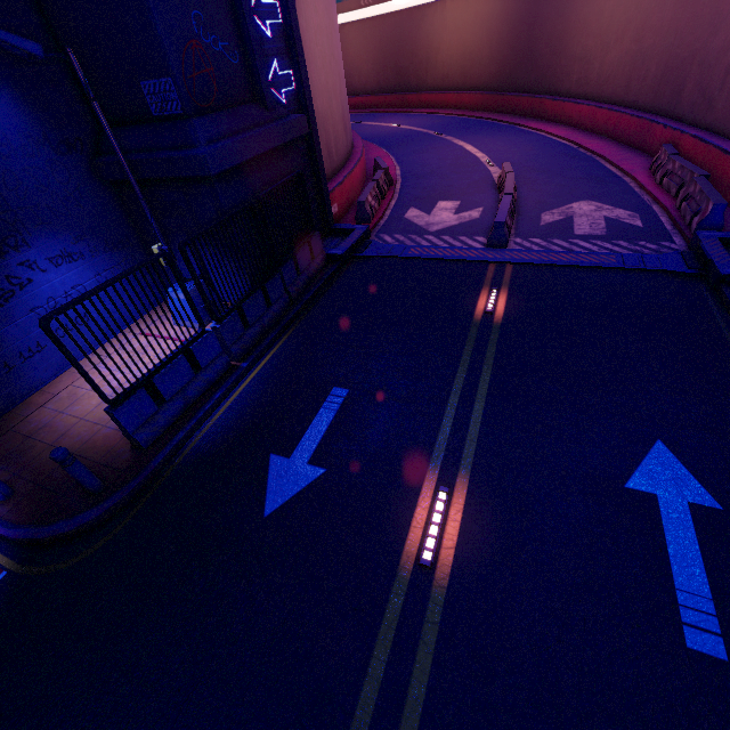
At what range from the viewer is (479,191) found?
16.2m

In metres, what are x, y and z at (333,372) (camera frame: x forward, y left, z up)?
(8.14, 0.70, -0.17)

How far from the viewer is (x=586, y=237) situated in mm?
11516

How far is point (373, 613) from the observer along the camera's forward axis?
180 inches

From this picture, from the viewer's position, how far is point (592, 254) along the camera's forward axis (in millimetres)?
10500

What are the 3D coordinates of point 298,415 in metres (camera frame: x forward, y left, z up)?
(7.28, 1.33, -1.01)

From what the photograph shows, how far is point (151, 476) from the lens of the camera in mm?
6488

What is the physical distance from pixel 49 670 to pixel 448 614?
16.4ft

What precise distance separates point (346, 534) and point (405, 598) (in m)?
1.17

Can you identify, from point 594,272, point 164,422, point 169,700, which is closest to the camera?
point 169,700

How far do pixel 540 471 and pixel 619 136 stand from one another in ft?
69.7

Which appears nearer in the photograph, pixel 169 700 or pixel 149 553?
pixel 169 700

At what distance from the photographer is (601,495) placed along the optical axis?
5.33 metres

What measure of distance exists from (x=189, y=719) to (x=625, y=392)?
26.2ft

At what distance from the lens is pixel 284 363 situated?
860cm

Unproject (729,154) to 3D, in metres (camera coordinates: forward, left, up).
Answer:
(11.77, -11.75, 6.78)

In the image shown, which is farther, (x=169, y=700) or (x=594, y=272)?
(x=594, y=272)

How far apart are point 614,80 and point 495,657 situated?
88.1 ft

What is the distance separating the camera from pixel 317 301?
10.6 m

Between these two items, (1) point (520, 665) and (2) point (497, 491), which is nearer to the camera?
(1) point (520, 665)

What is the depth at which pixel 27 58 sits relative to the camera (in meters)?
6.30

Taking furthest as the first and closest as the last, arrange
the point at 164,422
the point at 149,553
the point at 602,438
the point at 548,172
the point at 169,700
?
the point at 548,172, the point at 164,422, the point at 602,438, the point at 149,553, the point at 169,700

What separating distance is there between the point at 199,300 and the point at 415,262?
6.53 m
